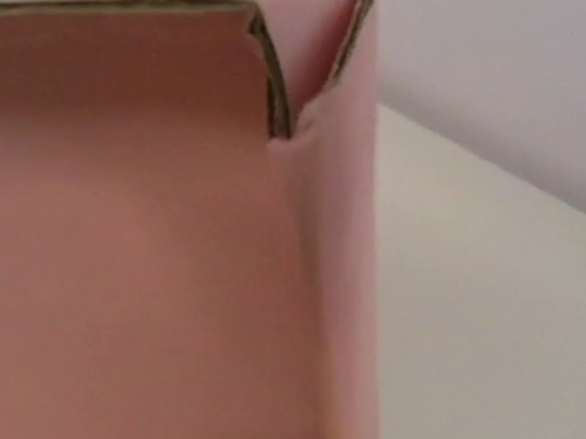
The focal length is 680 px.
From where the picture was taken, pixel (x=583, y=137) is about 54.9 centimetres away.
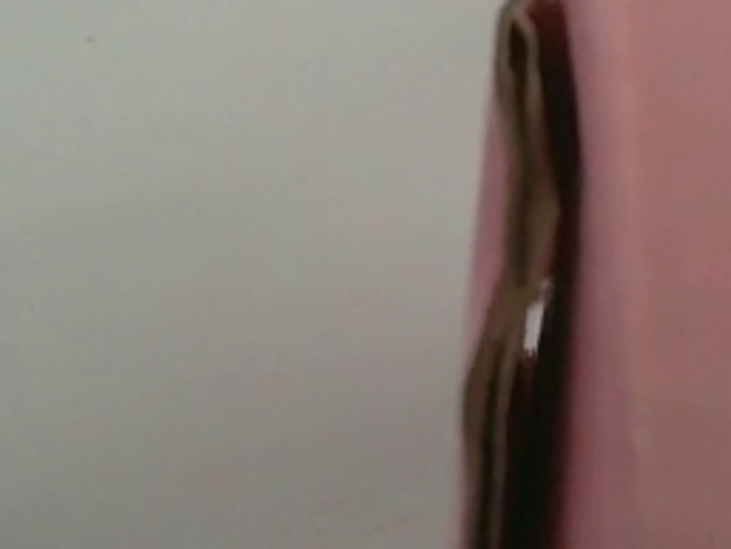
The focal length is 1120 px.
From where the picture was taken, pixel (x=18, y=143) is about 35.7 centimetres away.
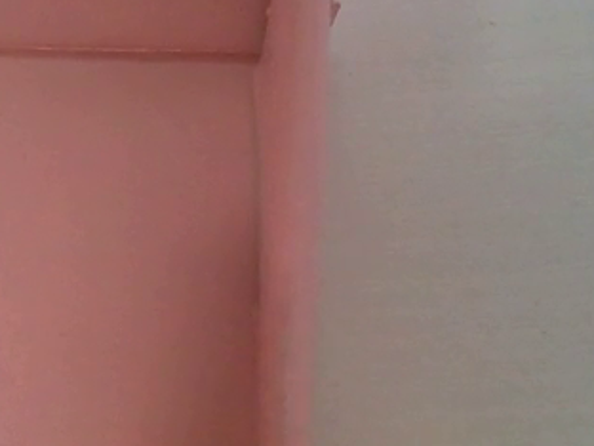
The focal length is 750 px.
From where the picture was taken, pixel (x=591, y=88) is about 11.1 centimetres away.
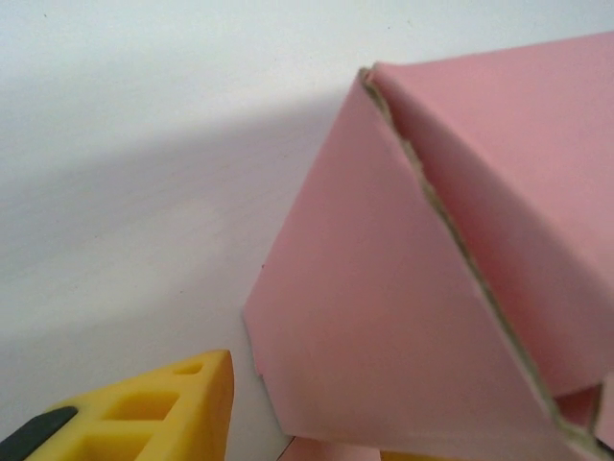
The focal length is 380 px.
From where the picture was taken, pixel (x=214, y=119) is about 15.7 centimetres away.
